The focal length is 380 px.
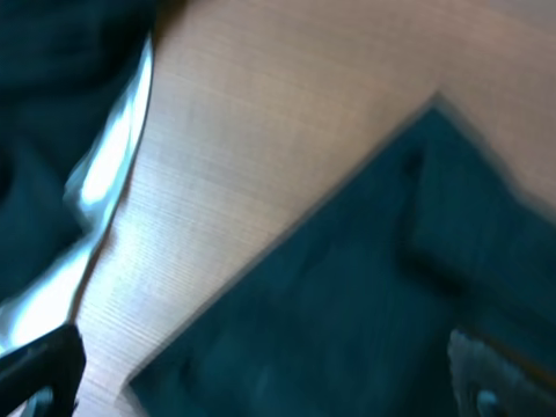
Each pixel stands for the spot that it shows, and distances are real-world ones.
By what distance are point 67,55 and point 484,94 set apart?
0.982 feet

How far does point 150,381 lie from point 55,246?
0.303 ft

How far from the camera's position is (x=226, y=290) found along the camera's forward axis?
0.229 m

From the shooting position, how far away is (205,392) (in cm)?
21.0

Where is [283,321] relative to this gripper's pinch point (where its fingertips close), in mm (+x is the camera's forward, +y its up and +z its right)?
(131, -34, 6)

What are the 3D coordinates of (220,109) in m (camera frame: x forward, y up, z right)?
(0.270, 0.071, -0.041)

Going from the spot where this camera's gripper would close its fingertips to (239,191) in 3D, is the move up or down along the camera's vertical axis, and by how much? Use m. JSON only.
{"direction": "up", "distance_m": 0.045}

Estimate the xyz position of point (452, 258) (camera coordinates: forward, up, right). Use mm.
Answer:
(245, -33, 112)

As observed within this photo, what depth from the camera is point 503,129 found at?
0.285 meters

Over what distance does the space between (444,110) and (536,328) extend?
0.161 m

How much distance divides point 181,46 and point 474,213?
9.64 inches

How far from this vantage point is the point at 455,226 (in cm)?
25.2

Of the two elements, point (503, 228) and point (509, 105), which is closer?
point (503, 228)

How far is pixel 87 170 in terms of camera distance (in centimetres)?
23.2

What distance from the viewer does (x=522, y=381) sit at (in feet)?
0.227

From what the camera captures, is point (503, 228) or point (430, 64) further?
point (430, 64)

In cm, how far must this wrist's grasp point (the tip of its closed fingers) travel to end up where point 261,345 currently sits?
13.4

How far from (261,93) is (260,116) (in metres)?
0.020

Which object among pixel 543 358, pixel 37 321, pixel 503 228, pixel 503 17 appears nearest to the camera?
pixel 37 321

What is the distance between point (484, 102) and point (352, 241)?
0.158 meters

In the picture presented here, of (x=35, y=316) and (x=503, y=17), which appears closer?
(x=35, y=316)

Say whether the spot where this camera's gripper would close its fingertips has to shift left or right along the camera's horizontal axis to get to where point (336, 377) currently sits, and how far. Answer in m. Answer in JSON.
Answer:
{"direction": "right", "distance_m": 0.037}

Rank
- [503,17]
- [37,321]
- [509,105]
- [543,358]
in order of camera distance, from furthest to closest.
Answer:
[503,17] > [509,105] > [543,358] > [37,321]

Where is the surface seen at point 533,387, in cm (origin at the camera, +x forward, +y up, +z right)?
(6.7, -3.2, 4.5)

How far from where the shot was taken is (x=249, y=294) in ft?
0.753

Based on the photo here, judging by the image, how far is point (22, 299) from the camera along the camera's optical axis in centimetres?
20.7

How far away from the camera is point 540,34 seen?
0.318 metres
